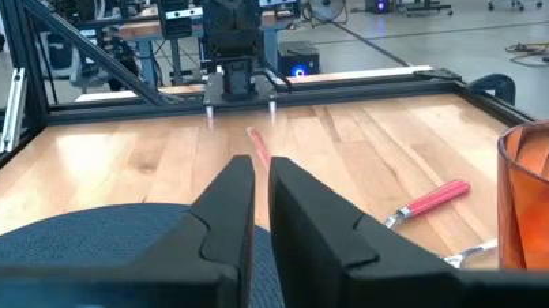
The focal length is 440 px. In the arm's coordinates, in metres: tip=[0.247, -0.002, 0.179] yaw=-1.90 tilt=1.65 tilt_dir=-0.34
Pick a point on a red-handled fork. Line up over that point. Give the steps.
Red-handled fork: at (427, 199)
Spot straight below the gripper: below the picture
Offset right in the picture ≈ 0.184 m
Offset up in the picture ≈ 0.302 m
Picture right, in the arm's axes = (cos(yaw), sin(yaw)) = (cos(-1.90), sin(-1.90)) = (-0.323, -0.946)
Picture up, in the arm's axes = (-sin(yaw), cos(yaw)) = (0.946, -0.323)
Move = offset right * picture right + offset up * picture up = 0.184 * (-0.323, -0.946) + 0.302 * (0.946, -0.323) = (0.226, -0.272) m
Goal = tip + move = (0.247, -0.002) + (0.226, -0.272) = (0.473, -0.274) m
Distance to move = sqrt(0.226^2 + (-0.272)^2) = 0.354 m
Lined up already (within 0.02 m)? 0.354 >= 0.02, so no
